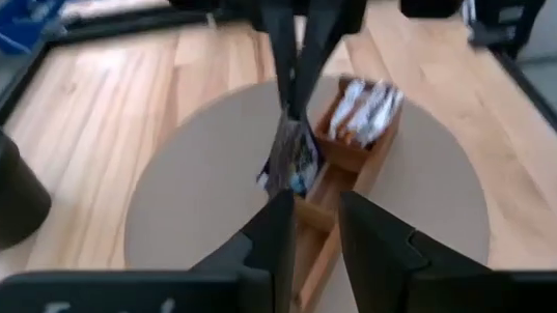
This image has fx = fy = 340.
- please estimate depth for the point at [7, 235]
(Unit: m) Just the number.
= 0.356
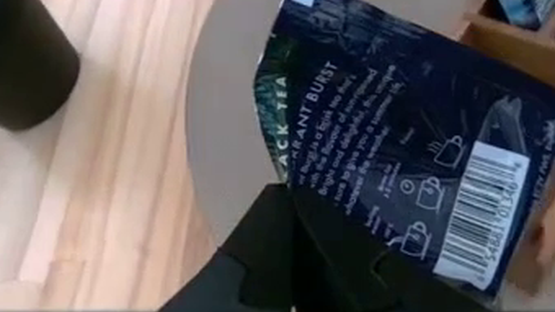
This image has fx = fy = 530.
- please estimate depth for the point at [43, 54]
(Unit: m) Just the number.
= 0.343
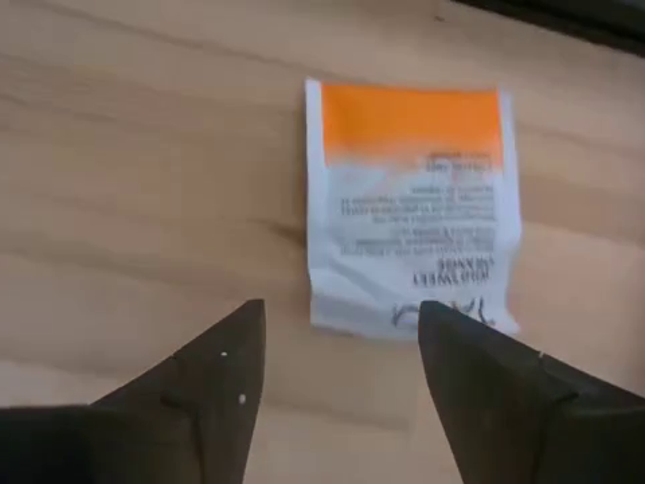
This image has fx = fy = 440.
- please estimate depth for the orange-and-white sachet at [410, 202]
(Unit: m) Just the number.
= 0.135
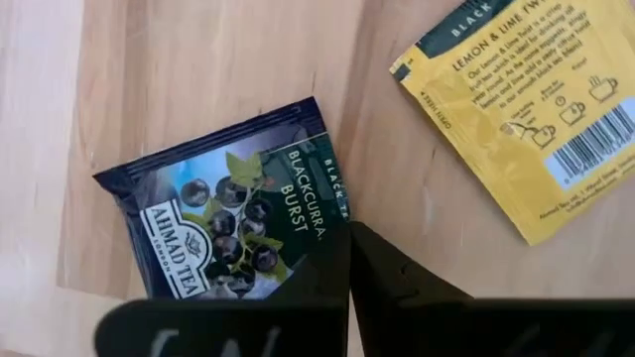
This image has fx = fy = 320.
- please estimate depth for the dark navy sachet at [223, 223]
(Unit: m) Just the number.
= 0.099
